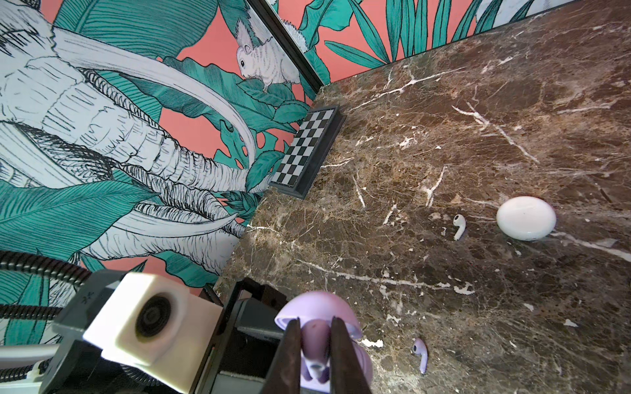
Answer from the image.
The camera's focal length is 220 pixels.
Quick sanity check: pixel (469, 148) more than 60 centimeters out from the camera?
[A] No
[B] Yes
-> A
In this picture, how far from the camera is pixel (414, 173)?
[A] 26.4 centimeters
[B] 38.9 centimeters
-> B
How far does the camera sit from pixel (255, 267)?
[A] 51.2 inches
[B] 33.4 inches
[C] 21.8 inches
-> C
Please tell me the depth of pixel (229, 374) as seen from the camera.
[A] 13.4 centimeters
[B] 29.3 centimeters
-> A
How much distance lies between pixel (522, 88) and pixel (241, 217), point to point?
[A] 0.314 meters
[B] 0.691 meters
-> B
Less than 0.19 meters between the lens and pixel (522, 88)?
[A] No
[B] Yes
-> A
